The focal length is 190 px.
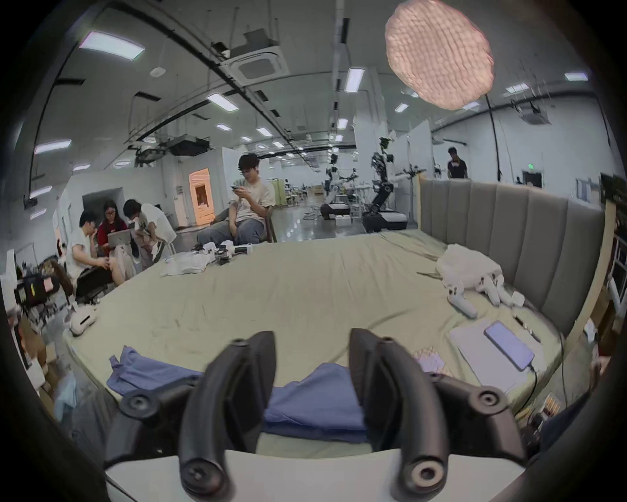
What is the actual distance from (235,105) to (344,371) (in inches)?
227.90

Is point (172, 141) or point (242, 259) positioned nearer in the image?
point (242, 259)

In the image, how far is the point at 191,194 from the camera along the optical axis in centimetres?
636.2

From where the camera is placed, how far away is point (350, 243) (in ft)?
3.478

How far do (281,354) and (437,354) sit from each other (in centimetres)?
34.6

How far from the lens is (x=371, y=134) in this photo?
5114mm

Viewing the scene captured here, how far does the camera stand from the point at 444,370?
0.849ft

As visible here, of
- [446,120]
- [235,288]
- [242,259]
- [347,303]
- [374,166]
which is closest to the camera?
[347,303]

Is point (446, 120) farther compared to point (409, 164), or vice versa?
point (446, 120)

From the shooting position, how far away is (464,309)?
0.390 meters

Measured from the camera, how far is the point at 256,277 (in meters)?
0.757

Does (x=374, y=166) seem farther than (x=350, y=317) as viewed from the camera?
Yes

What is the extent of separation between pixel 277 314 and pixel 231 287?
0.921 ft

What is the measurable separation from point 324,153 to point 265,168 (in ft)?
8.457

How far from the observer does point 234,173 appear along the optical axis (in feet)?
22.383

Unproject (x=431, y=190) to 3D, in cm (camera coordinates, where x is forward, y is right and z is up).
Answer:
(92.4, 70.1, 36.5)

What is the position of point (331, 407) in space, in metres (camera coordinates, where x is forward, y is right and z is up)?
(0.242, 0.030, -0.265)

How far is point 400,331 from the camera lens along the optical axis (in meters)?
0.393

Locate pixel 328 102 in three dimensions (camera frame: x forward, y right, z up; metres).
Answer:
(6.042, 0.600, 6.133)

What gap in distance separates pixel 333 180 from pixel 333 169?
27.2 cm

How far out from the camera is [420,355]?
0.314 meters

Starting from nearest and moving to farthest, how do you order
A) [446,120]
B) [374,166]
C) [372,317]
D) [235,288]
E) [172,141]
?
[372,317] → [235,288] → [374,166] → [172,141] → [446,120]

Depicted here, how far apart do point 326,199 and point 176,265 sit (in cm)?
382.0
